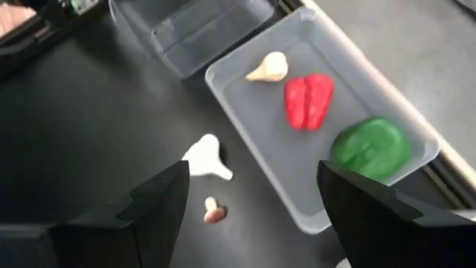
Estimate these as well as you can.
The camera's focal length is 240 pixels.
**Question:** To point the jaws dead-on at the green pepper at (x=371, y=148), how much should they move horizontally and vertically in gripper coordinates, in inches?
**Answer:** Right by 5.7 in and down by 2.3 in

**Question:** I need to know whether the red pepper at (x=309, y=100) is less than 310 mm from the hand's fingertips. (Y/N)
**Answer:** Y

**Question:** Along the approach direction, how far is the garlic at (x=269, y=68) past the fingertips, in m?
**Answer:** 0.278 m

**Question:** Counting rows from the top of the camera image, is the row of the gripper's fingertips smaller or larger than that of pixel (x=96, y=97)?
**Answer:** Larger

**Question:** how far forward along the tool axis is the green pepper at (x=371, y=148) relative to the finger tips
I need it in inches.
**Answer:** 6.2 in

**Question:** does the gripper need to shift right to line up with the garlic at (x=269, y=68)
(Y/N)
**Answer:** Y

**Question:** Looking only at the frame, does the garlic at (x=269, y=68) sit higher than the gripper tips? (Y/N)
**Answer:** Y

